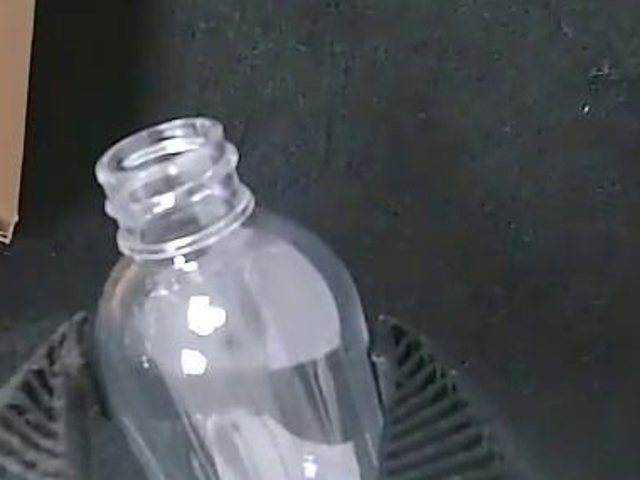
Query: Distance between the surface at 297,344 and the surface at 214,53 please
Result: 0.094 m
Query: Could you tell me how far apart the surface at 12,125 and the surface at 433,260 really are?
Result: 0.104 m
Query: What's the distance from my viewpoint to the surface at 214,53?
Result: 0.190 m
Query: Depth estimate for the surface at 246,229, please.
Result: 0.126 m
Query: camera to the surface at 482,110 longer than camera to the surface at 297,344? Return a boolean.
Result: true
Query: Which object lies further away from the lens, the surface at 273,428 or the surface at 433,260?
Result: the surface at 433,260
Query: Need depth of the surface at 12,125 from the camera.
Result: 0.170 m
